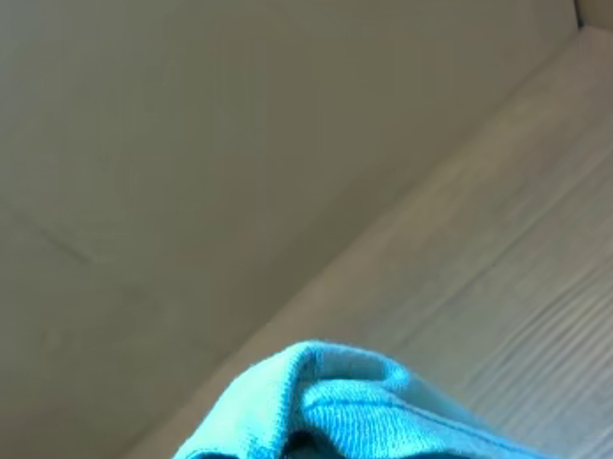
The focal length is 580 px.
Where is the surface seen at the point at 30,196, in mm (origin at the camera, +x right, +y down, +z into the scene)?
(-266, -32, 533)

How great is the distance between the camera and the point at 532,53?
0.802 m

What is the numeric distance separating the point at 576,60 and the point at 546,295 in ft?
1.143

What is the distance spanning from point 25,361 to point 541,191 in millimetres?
632

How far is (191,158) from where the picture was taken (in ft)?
1.983

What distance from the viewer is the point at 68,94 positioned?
507mm

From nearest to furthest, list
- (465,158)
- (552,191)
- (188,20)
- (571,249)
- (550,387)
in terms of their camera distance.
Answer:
(188,20) → (550,387) → (571,249) → (552,191) → (465,158)

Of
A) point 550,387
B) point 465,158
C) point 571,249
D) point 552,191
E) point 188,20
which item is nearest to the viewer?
point 188,20

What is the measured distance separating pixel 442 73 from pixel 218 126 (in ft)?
0.996

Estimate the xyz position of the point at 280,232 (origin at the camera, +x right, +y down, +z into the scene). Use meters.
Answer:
(-0.035, 0.004, 0.722)

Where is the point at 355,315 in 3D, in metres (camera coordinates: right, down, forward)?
(0.061, 0.109, 0.736)

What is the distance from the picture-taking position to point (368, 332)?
71.4 cm

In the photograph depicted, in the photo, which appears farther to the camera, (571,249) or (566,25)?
(566,25)

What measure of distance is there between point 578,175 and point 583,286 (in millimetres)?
147

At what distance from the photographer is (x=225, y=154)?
0.625 m

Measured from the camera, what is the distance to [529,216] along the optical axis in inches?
27.46

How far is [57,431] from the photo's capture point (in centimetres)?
69.8

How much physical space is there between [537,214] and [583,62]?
0.239m

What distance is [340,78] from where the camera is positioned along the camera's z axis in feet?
2.150

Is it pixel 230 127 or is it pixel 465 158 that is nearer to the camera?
pixel 230 127

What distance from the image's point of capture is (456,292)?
0.687m

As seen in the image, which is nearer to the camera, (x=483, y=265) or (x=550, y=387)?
(x=550, y=387)

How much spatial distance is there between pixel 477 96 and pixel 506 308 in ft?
0.982
